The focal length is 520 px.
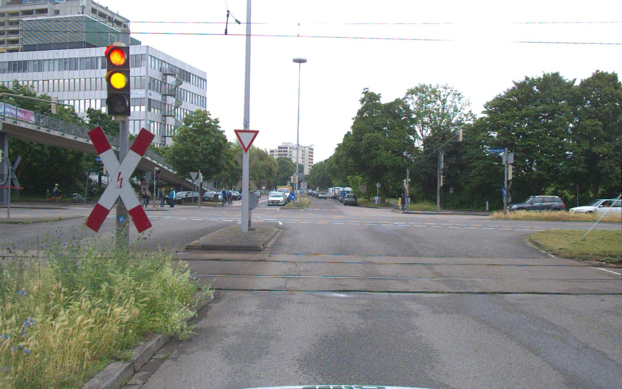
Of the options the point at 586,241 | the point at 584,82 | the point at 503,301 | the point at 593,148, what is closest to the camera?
the point at 503,301

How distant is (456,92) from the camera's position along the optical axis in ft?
221

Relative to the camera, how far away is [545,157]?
168 ft

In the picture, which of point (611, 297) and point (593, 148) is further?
point (593, 148)

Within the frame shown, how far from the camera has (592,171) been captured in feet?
176

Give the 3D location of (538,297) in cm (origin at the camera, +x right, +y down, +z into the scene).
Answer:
(337, 153, 791)

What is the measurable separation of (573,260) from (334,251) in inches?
234

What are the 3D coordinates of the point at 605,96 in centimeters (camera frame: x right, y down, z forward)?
(2911, -912, 5256)

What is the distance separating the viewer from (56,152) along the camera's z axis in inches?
2075

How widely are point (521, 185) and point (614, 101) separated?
12.0m

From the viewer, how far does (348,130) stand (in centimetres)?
7033

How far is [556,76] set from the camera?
54.8 m

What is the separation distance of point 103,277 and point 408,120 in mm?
62861

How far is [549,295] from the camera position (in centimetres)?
817

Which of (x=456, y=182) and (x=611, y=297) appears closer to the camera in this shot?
(x=611, y=297)

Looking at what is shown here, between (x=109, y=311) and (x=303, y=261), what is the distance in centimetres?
716

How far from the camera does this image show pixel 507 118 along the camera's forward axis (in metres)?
54.0

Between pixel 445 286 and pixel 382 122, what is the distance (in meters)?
58.4

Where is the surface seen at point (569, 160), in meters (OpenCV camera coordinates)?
(24.78, -2.87, 51.17)

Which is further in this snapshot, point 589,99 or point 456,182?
point 456,182

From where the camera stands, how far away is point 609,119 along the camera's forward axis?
173 feet

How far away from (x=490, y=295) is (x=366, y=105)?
198ft

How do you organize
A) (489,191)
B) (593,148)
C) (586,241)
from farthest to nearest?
(489,191) → (593,148) → (586,241)
